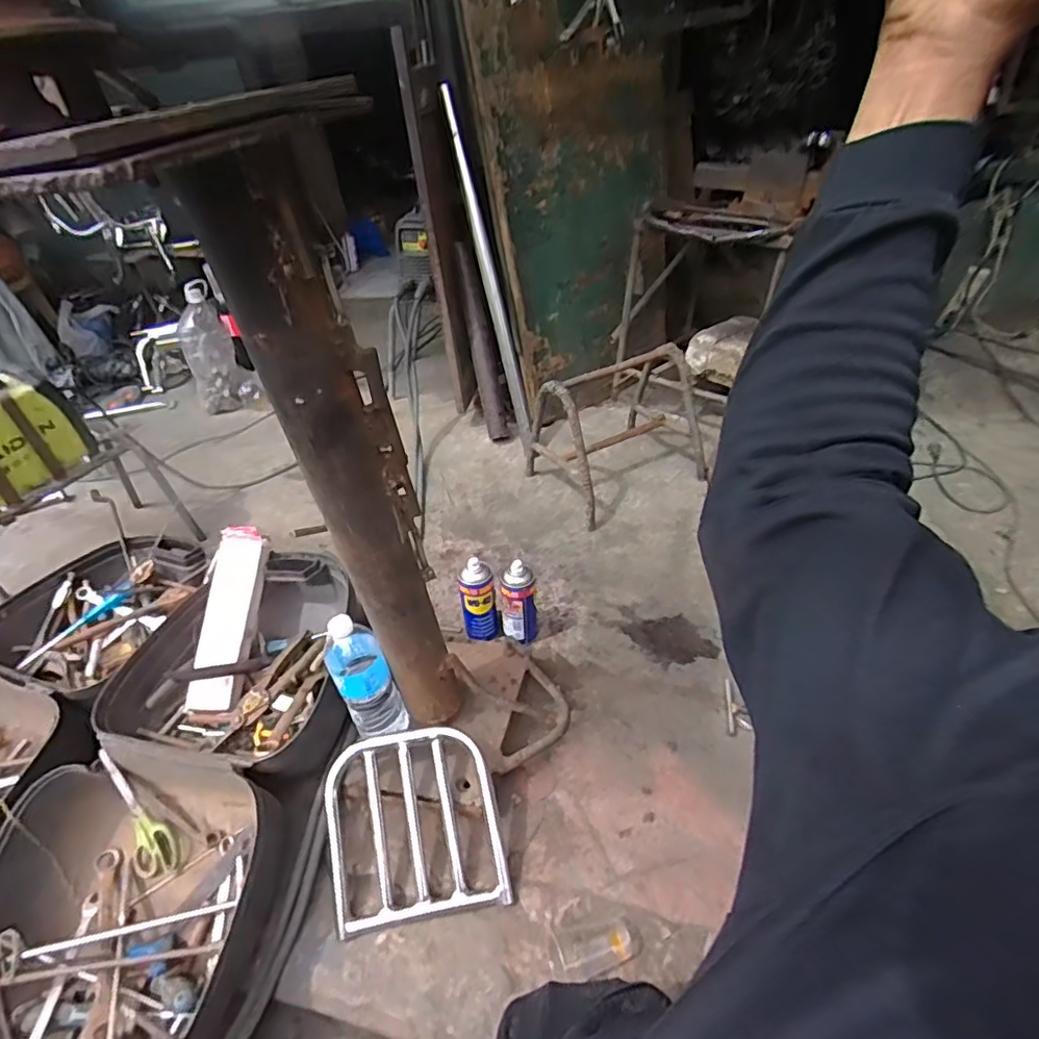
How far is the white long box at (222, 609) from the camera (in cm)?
109.1
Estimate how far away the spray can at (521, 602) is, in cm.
110.4
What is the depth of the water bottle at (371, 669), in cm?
88.1
